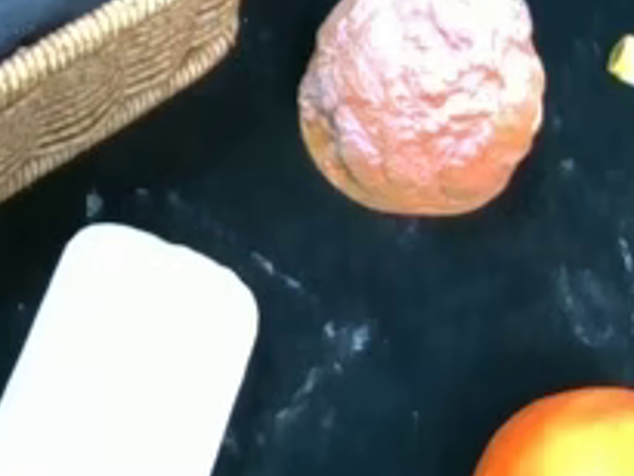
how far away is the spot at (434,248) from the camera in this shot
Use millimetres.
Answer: approx. 331 mm
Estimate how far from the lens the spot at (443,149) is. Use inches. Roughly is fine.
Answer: approx. 12 in
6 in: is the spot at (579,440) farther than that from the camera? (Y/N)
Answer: Y
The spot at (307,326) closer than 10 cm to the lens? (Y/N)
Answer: N
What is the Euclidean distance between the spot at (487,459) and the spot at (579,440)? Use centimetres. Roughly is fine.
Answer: approx. 3 cm
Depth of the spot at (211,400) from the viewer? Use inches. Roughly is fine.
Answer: approx. 11 in
